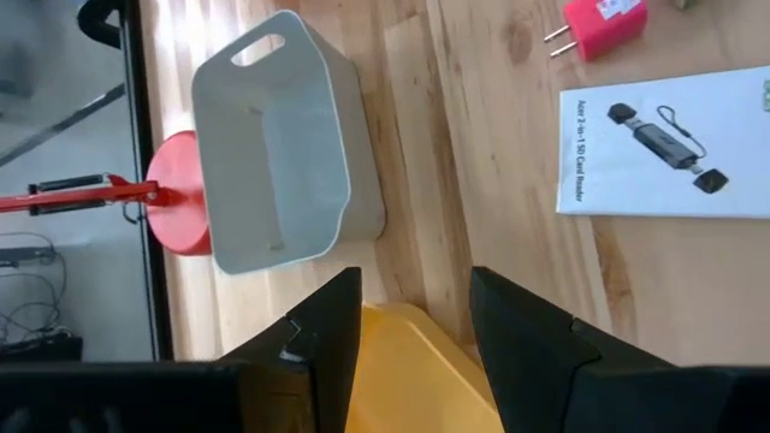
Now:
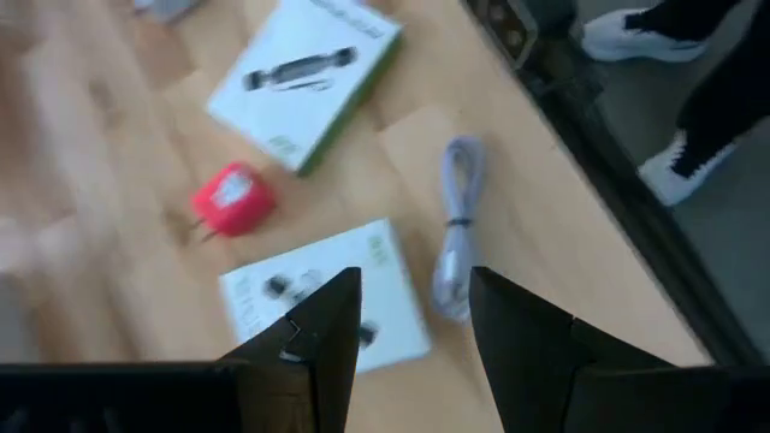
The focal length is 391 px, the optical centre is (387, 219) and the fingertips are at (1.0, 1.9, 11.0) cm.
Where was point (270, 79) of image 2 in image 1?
out of view
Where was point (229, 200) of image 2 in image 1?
[615, 10]
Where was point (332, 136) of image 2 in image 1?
out of view
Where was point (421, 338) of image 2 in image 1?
out of view
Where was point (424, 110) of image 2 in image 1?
out of view
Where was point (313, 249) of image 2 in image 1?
[674, 84]
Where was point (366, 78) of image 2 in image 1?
out of view
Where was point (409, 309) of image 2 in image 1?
out of view
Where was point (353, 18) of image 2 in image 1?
out of view
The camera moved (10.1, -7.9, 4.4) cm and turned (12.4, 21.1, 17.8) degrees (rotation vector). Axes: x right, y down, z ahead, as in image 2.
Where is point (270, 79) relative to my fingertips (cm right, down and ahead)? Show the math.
Same point in image 1: out of view, so can't triangulate
Estimated depth: about 26.6 cm
Right of the camera: about -8.1 cm
Down from the camera: about -9.6 cm
From the fingertips = (right, down, depth) - fingertips = (-8.1, -9.6, 26.6) - (1.0, 1.9, 11.0) = (-9.1, -11.5, 15.6) cm
Between the fingers? no
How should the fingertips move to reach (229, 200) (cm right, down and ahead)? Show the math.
Same point in image 1: (615, 10)
Lens distortion: small
Without the rotation = (615, 10) rotated by (-12.4, -21.1, -17.8) degrees = (393, 95)
Parallax in x = 393 - 229 = 164 px
Pixels from centre = 393 - 387 = 6 px
Depth = (focal length * move right - pixels from centre * move ahead) / parallax = (391 * 10.1 - 6 * 4.4) / 164 = (3949.1 - 26.4) / 164 = 3922.7 / 164 = 23.9 cm
Right of the camera = (x - centre x) * depth / focal length = (229 - 387) * 23.9 / 391 = -9.7 cm
Down from the camera = (y - centre y) * depth / focal length = (200 - 219) * 23.9 / 391 = -1.2 cm
From the fingertips = (right, down, depth) - fingertips = (-9.7, -1.2, 23.9) - (1.0, 1.9, 11.0) = (-10.7, -3.1, 12.9) cm
Between the fingers? no
